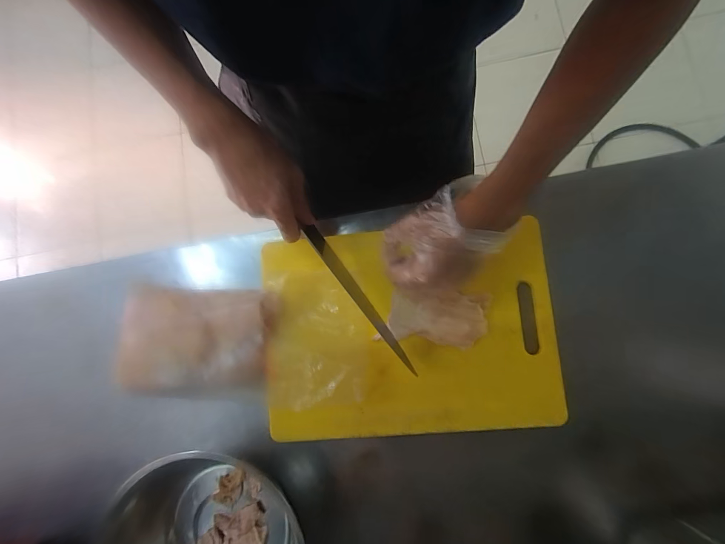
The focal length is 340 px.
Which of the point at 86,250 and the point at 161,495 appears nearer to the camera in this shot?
the point at 161,495

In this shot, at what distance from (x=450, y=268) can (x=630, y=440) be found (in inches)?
12.21

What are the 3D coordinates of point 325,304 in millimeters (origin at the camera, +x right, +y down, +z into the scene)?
(-46, 40, 424)

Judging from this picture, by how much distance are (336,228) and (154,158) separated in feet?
5.226

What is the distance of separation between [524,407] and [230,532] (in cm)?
38.5

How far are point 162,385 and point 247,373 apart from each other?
9.6 centimetres

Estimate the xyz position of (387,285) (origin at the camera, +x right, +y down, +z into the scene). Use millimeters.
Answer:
(31, 17, 420)

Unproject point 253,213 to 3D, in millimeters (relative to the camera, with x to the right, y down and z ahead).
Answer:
(-111, -60, 347)

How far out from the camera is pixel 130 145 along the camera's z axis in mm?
1587

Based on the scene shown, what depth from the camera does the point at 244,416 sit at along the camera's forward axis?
444 millimetres

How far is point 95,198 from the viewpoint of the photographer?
1.373m

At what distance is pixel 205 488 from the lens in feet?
1.423

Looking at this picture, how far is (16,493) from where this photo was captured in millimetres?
572

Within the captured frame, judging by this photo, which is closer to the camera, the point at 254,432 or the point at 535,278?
the point at 535,278

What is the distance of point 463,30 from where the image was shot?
327 millimetres

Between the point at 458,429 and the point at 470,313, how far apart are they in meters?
0.138

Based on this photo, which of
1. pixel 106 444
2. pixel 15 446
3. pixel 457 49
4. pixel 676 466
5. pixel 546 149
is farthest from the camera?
pixel 106 444

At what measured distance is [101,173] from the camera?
1453 mm

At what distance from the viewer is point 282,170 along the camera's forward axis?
0.333 metres

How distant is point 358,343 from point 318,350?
4.9 centimetres

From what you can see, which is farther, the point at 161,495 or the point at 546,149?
the point at 161,495

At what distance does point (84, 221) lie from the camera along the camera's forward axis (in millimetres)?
1300

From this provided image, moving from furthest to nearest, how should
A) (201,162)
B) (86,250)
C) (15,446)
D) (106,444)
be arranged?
(201,162), (86,250), (106,444), (15,446)
